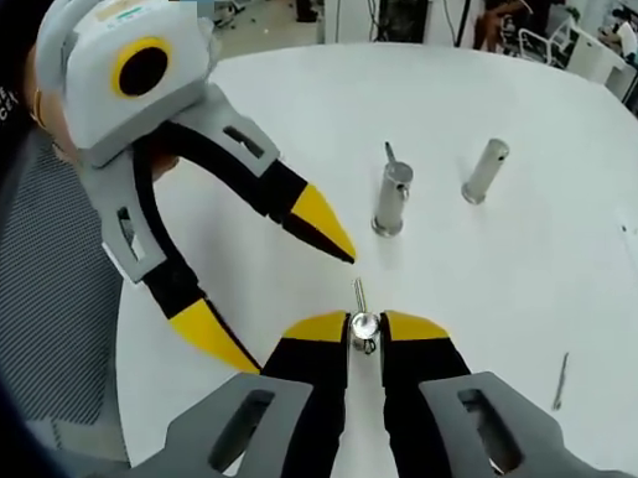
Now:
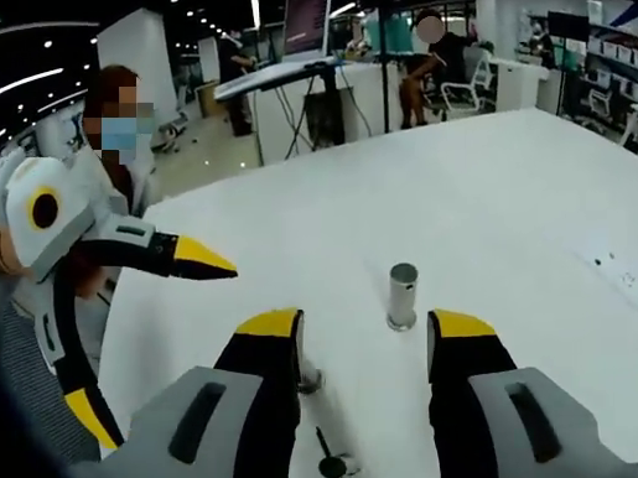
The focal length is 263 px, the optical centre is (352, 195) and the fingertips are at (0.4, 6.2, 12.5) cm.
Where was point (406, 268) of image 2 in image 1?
[502, 145]
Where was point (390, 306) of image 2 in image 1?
[471, 176]
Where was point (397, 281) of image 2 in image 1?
[494, 152]
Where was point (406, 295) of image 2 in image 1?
[494, 166]
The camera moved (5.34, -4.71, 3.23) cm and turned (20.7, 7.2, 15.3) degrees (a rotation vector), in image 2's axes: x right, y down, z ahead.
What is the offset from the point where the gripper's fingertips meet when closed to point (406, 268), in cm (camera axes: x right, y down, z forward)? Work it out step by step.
Same point in image 1: (502, 145)
Lens distortion: too large to triangulate
Depth: about 17.5 cm
Right of the camera: about 3.8 cm
Down from the camera: about 5.0 cm
Offset = (right, down, depth) - fingertips = (3.8, 5.0, 17.5) - (0.4, 6.2, 12.5) = (3.4, -1.2, 5.0) cm
Between the fingers? no
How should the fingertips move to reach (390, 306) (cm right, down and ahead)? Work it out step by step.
Same point in image 1: (471, 176)
Lens distortion: too large to triangulate
Depth: about 19.1 cm
Right of the camera: about 3.0 cm
Down from the camera: about 8.7 cm
Offset = (right, down, depth) - fingertips = (3.0, 8.7, 19.1) - (0.4, 6.2, 12.5) = (2.6, 2.5, 6.6) cm
Between the fingers? no
